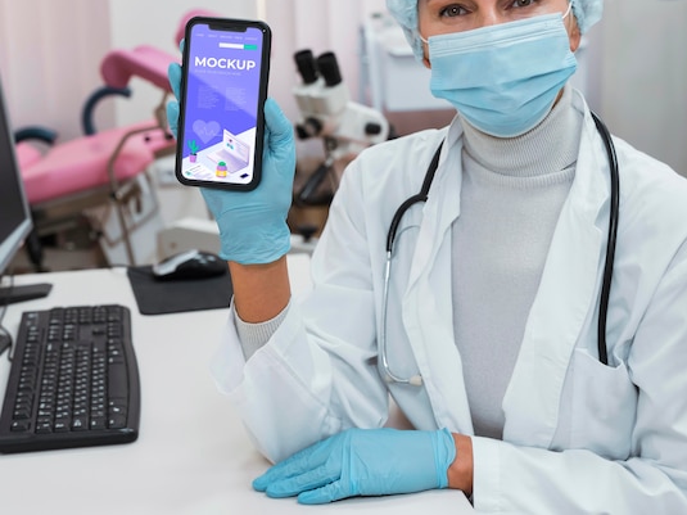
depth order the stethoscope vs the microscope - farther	The microscope
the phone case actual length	0.15 meters
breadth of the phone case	0.07 meters
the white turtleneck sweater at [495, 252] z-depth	1.51 meters
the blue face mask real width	0.15 meters
